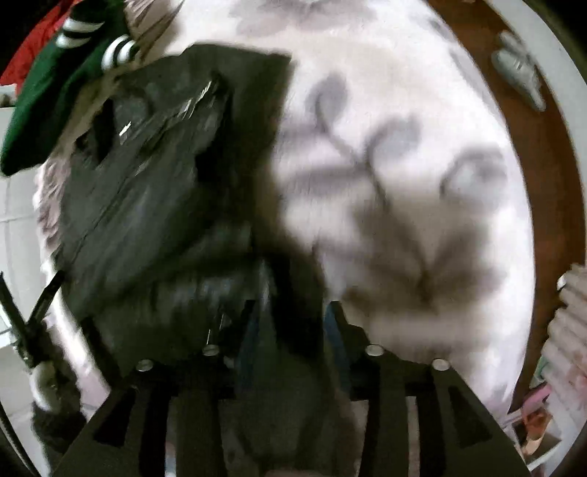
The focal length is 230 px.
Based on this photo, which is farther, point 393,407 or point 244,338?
point 244,338

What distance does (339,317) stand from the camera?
0.324ft

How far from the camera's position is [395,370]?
61 mm

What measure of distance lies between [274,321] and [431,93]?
174mm

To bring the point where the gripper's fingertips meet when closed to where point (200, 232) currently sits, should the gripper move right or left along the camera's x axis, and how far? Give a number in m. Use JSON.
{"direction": "left", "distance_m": 0.064}

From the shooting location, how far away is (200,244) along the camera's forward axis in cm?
15.0

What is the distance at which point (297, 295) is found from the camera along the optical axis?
13.9cm

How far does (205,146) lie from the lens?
141 millimetres

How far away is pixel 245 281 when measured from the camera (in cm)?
14.0

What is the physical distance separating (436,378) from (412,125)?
0.403 ft

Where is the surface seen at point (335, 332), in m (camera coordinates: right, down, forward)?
(0.020, 0.037, 0.094)

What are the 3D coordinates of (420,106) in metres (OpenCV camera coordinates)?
(0.074, -0.081, 0.095)

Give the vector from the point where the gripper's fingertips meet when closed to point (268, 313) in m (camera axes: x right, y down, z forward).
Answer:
(-0.016, 0.005, 0.008)

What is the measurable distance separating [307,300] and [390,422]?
0.322 feet

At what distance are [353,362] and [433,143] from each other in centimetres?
11.8

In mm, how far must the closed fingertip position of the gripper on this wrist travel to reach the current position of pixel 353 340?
51

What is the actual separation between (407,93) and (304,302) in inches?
5.67

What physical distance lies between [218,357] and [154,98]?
216 mm

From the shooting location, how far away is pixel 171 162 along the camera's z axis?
5.67 inches

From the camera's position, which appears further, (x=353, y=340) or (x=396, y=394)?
(x=353, y=340)

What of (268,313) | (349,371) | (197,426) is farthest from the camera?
(268,313)

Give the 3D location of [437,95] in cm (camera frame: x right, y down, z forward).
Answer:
(8.7, -9.0, 8.9)

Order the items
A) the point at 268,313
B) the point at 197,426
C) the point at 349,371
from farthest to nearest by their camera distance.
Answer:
the point at 268,313 > the point at 349,371 > the point at 197,426

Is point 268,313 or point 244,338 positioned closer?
point 244,338

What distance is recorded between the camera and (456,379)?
53 mm

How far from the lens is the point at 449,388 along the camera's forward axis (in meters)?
0.05
